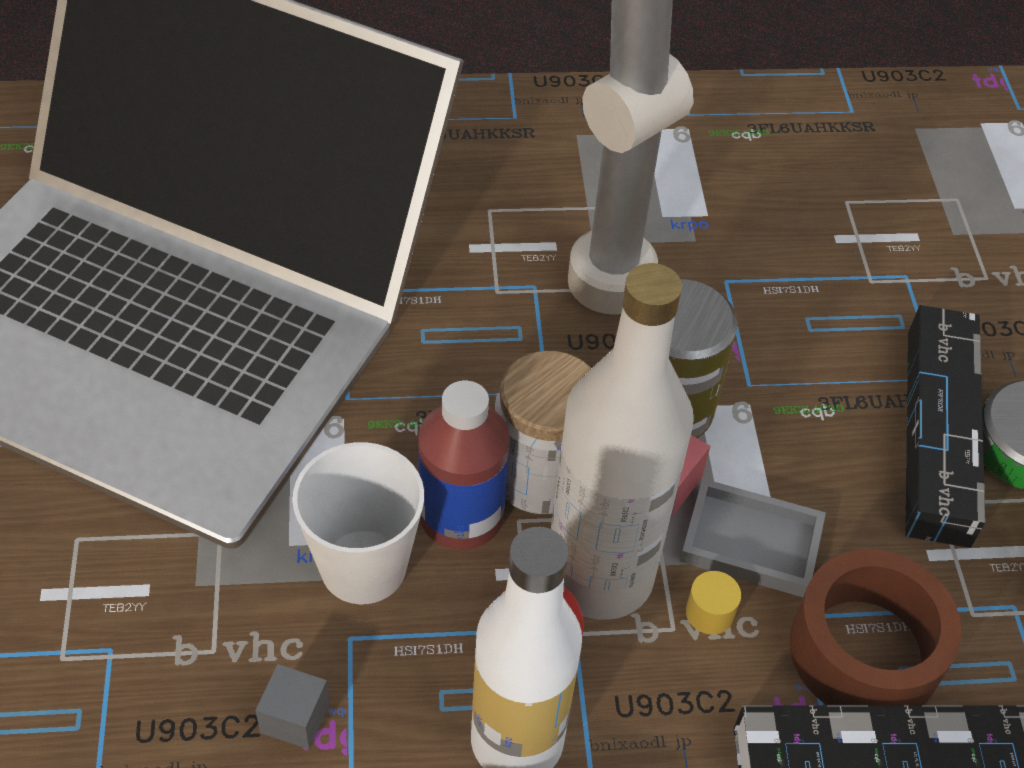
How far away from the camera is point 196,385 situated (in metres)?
1.069

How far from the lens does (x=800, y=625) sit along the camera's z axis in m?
0.945

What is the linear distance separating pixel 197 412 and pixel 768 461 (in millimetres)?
423

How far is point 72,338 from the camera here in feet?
3.579

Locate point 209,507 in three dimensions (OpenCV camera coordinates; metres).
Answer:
(-0.212, 0.086, 1.006)

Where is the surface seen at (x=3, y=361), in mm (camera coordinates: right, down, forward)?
(-381, -17, 1076)

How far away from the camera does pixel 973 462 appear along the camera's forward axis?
1031 mm

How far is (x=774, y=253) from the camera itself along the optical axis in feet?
3.926

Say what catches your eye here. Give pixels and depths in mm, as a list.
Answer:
- block (293,706): 894 mm

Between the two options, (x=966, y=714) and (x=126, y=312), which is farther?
(x=126, y=312)

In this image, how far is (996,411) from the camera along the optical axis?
1061 mm

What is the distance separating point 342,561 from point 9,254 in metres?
0.426

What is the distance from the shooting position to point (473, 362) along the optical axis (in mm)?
1111

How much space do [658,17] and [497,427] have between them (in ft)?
0.947

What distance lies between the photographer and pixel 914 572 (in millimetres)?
958

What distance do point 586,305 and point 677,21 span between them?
6.004ft

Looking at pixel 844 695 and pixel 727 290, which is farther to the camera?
pixel 727 290
